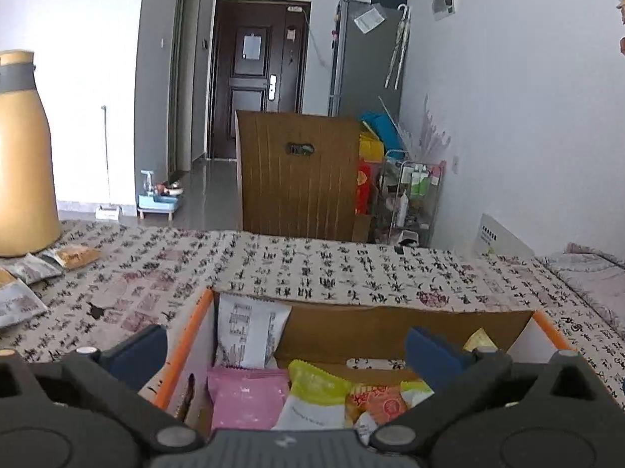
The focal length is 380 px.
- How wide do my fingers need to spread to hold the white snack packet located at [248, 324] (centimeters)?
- roughly 5.7 cm
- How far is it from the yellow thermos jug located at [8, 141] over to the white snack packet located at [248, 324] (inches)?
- roughly 17.0 in
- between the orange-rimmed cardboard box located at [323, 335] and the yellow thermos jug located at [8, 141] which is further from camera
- the yellow thermos jug
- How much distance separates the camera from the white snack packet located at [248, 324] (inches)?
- roughly 12.7 in
